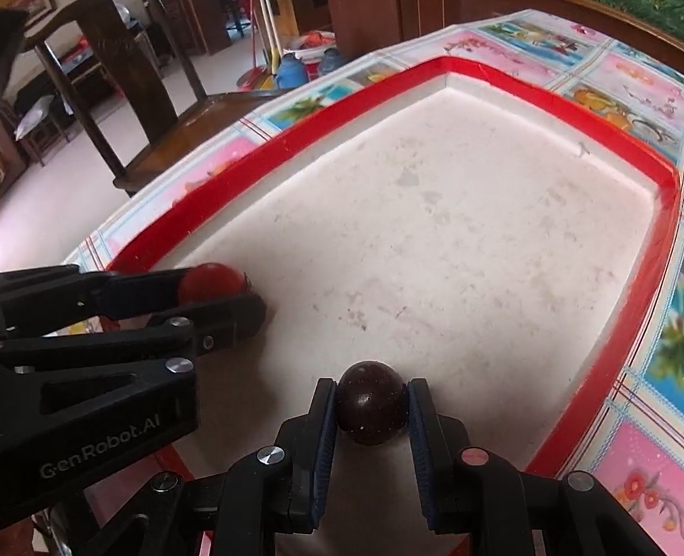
Depth reading at the dark plum at pixel (372,411)?
Looks like 10.0 cm.
Depth reading at pixel (255,243)?
Looks like 18.3 cm.
Depth reading at pixel (548,350)?
Looks like 12.5 cm.
Depth reading at pixel (499,245)?
Looks like 15.7 cm.
Depth reading at pixel (393,266)?
Looks like 15.9 cm.
Depth reading at pixel (305,116)?
Looks like 24.2 cm.
How far into the scene is pixel (197,233), counting from the camera?
Maybe 18.7 cm.
Camera-to-pixel (543,247) range?
About 15.2 cm from the camera.
